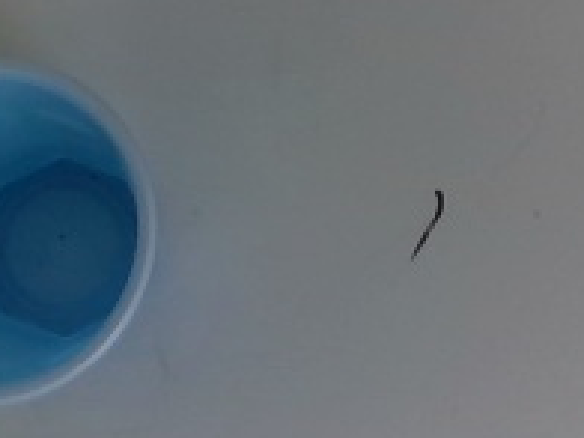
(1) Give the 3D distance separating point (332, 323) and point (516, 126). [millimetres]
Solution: 69 mm
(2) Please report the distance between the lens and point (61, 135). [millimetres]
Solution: 323 mm
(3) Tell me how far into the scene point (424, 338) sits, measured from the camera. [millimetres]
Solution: 344 mm
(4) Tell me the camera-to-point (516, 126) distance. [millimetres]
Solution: 347 mm
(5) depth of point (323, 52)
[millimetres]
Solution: 352 mm
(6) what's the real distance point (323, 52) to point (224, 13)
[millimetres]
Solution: 28 mm
